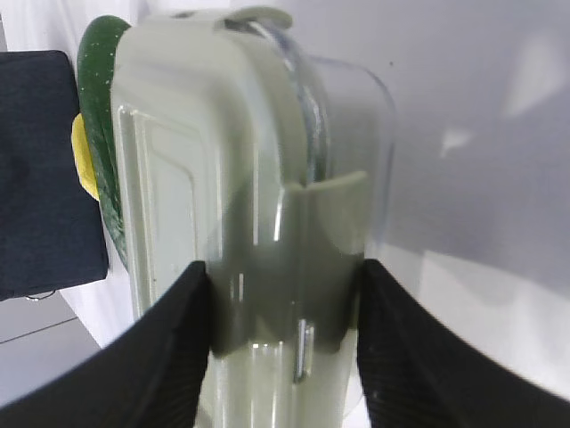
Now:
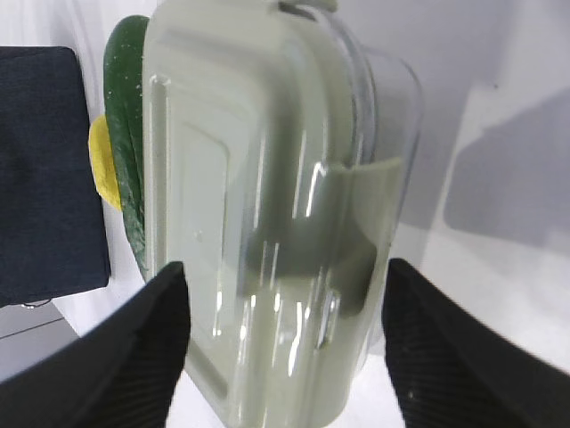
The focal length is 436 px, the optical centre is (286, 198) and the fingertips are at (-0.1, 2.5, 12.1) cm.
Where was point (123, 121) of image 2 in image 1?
[95, 115]
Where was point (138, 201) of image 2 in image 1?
[113, 191]
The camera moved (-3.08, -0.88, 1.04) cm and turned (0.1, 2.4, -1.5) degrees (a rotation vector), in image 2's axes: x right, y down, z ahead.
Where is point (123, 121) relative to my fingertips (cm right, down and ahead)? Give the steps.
In image 1: (95, 115)
Lens distortion: small
Corrected for the turn = (95, 115) rotated by (-0.1, -2.4, 1.5) degrees = (75, 109)
Parallax in x = 75 - 123 = -48 px
Pixels from centre = 75 - 286 = -211 px
Depth = (focal length * move right - pixels from centre * move ahead) / parallax = (436 * (-3.08) - (-211) * 1.04) / (-48) = (-1342.88 - (-219.44)) / (-48) = -1123.44 / (-48) = 23.4 cm
Right of the camera = (x - centre x) * depth / focal length = (123 - 286) * 23.4 / 436 = -8.7 cm
Down from the camera = (y - centre y) * depth / focal length = (121 - 198) * 23.4 / 436 = -4.1 cm
Offset = (right, down, depth) - fingertips = (-8.7, -4.1, 23.4) - (-0.1, 2.5, 12.1) = (-8.6, -6.6, 11.3) cm
If I closed now, would that point be between the fingertips? no
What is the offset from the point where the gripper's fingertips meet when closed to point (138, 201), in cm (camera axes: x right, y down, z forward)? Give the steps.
In image 1: (113, 191)
Lens distortion: small
Corrected for the turn = (113, 191) rotated by (-0.1, -2.4, 1.5) degrees = (92, 187)
Parallax in x = 92 - 138 = -46 px
Pixels from centre = 92 - 286 = -194 px
Depth = (focal length * move right - pixels from centre * move ahead) / parallax = (436 * (-3.08) - (-194) * 1.04) / (-46) = (-1342.88 - (-201.76)) / (-46) = -1141.12 / (-46) = 24.8 cm
Right of the camera = (x - centre x) * depth / focal length = (138 - 286) * 24.8 / 436 = -8.4 cm
Down from the camera = (y - centre y) * depth / focal length = (201 - 198) * 24.8 / 436 = 0.2 cm
Offset = (right, down, depth) - fingertips = (-8.4, 0.2, 24.8) - (-0.1, 2.5, 12.1) = (-8.3, -2.3, 12.7) cm
If I closed now, would that point be between the fingertips? no
